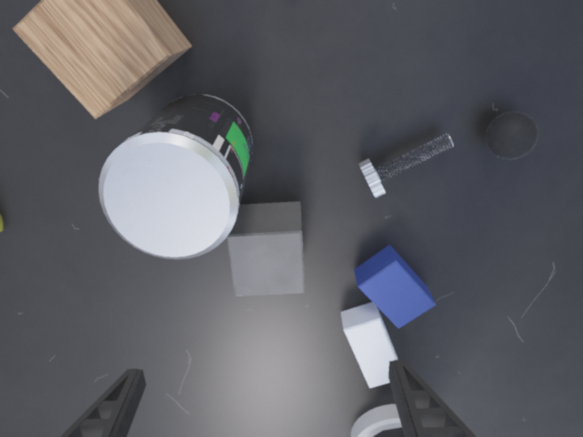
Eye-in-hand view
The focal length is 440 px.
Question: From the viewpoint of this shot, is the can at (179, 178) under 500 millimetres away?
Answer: Yes

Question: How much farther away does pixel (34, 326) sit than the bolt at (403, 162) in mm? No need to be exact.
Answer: 88 millimetres

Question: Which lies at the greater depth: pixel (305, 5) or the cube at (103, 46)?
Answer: Pixel (305, 5)

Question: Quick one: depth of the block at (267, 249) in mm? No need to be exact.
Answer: 311 millimetres

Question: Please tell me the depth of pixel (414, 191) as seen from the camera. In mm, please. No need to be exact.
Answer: 348 millimetres

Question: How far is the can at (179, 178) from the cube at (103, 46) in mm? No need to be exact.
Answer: 90 millimetres

